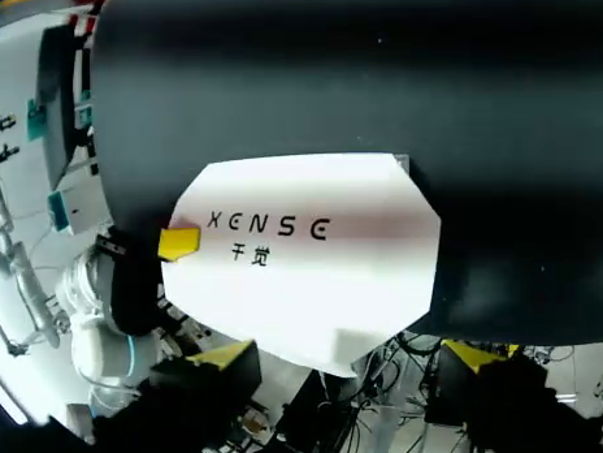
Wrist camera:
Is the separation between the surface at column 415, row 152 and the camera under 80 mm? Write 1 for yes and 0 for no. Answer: 0
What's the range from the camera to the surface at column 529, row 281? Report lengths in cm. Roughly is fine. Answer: 18 cm
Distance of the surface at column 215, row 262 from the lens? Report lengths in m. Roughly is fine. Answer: 0.23 m
